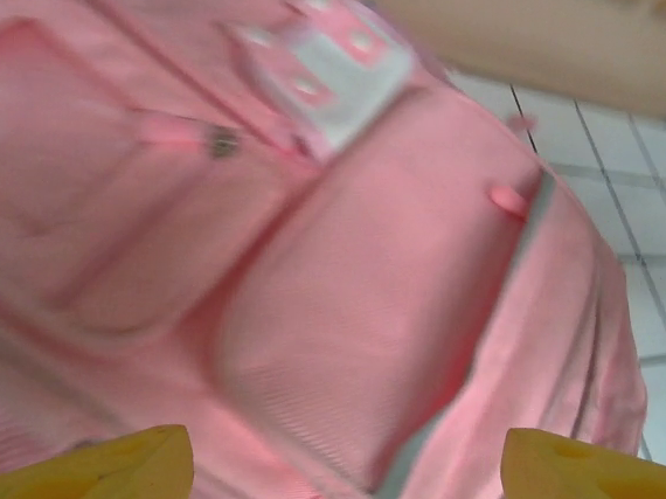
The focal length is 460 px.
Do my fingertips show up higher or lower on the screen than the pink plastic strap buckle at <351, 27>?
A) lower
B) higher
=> A) lower
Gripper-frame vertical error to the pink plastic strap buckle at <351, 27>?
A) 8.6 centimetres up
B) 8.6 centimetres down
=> A) 8.6 centimetres up
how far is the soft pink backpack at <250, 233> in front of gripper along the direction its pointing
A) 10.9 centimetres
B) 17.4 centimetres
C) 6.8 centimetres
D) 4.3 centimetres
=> A) 10.9 centimetres
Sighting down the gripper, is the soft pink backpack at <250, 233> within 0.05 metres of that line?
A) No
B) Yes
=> B) Yes
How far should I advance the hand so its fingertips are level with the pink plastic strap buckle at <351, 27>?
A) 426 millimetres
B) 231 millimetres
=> B) 231 millimetres
